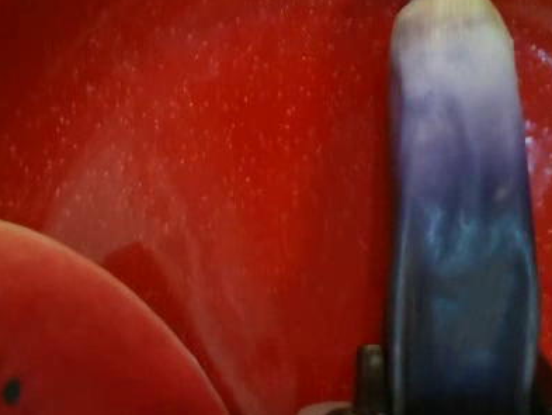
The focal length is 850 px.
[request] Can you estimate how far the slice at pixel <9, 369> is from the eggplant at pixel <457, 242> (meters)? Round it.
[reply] 0.09m
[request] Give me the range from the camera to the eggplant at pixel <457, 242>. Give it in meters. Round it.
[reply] 0.17m
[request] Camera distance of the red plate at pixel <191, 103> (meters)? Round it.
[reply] 0.22m
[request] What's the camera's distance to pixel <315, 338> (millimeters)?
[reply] 218mm
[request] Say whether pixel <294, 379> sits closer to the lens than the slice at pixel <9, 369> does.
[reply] no
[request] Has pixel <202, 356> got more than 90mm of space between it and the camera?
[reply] yes
